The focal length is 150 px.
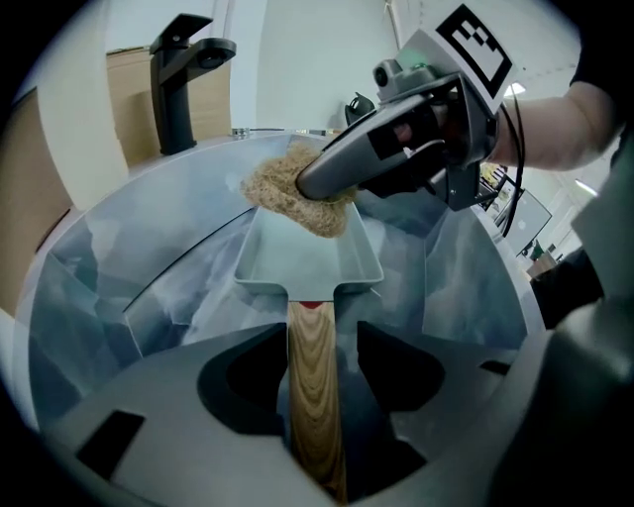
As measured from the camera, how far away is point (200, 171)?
155 mm

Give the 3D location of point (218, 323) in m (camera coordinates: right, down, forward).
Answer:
(-0.110, 0.078, 0.136)

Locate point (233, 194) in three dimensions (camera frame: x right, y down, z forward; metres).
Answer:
(-0.146, -0.097, 0.225)

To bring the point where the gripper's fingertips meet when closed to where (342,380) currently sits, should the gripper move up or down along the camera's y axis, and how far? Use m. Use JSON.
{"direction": "down", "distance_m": 0.069}

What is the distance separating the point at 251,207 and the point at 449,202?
1.031 ft

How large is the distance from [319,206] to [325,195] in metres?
0.01

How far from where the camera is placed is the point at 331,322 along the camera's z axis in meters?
0.11

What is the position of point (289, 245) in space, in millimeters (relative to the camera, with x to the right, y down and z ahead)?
(-45, -10, 225)

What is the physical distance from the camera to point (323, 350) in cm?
9.1

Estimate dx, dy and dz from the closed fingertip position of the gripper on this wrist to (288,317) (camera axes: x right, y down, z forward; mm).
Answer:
(-32, -1, 1)

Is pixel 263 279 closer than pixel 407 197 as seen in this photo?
Yes

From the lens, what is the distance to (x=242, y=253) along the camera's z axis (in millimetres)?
164

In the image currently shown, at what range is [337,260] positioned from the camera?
215 millimetres

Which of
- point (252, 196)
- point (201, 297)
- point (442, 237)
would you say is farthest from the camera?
point (442, 237)

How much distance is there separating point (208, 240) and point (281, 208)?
18.0 centimetres

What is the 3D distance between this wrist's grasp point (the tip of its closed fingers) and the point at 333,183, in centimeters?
10.8

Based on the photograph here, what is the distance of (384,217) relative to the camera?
0.955 ft

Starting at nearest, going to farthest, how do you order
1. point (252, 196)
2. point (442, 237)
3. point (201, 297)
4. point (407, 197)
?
point (252, 196), point (201, 297), point (442, 237), point (407, 197)

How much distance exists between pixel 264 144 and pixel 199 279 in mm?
247

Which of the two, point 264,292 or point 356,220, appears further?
point 356,220

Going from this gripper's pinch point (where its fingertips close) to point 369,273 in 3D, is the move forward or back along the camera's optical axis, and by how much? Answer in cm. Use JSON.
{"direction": "forward", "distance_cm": 7.4}

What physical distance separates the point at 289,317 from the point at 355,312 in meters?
0.09

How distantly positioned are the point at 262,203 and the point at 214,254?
0.14 metres

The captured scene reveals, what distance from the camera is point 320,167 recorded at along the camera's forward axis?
0.11m

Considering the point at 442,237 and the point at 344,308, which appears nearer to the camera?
the point at 344,308

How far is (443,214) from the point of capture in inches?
8.84

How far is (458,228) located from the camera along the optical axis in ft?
0.54
